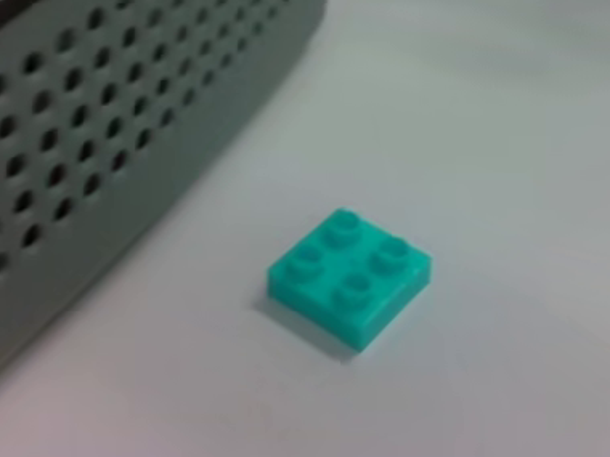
Operator: Width across the teal block located at (349, 276), please. Measure in inches. Number only.
Robot: 1.3
Operator: Let me know the depth of the teal block located at (349, 276). Measure in inches. Number only.
Robot: 9.9
